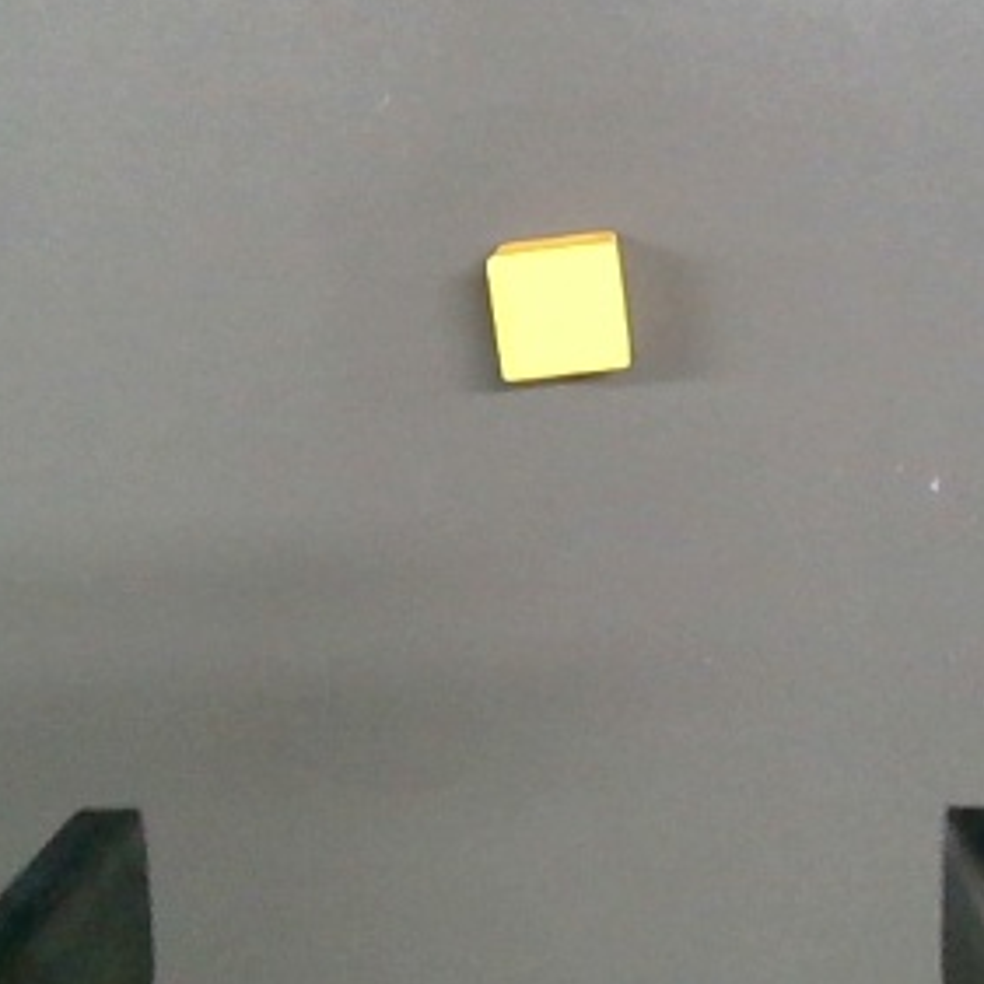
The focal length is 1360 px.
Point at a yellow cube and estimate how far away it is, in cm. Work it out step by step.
Location: (555, 285)
Endpoints: (550, 241), (568, 376)
Size in the image = sqrt((568 - 550)^2 + (376 - 241)^2) = 136 px
Physical size: about 5.3 cm
Depth = focal length * physical size / size in the image = 1360 * 5.3 / 136 = 53.0 cm
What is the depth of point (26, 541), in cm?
59.7
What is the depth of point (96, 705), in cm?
61.1
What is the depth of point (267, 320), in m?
0.579
